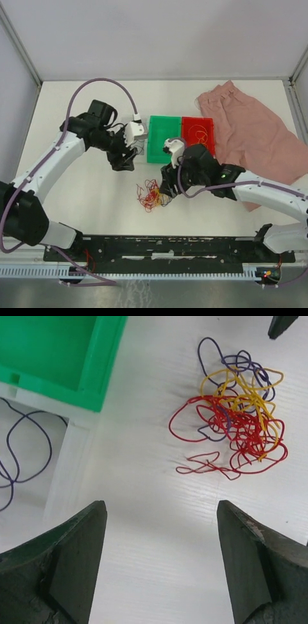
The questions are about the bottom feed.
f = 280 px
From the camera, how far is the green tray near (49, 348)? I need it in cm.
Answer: The depth is 27 cm.
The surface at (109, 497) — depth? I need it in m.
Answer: 0.30 m, roughly.
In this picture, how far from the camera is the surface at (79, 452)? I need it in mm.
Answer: Around 254 mm.
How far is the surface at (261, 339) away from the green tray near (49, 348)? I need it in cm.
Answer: It's about 22 cm.
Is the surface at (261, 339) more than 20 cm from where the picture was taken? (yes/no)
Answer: yes
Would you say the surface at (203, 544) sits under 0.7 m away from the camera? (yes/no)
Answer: yes
